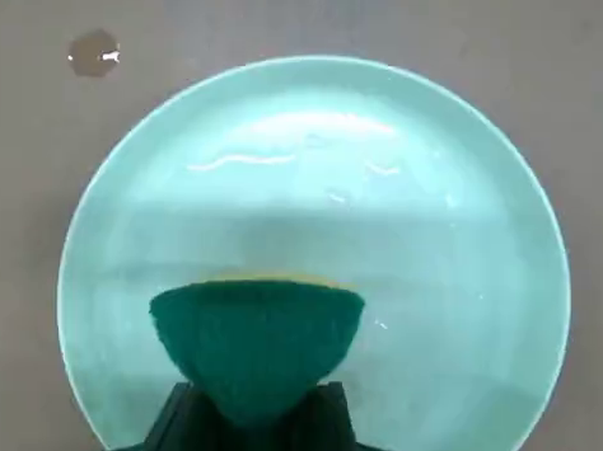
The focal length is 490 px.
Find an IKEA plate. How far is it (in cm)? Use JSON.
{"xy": [452, 261], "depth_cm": 18.7}
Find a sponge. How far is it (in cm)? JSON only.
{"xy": [257, 352], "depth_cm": 12.7}
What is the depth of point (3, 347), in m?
0.197
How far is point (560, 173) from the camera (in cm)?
18.4
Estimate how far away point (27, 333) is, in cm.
19.6
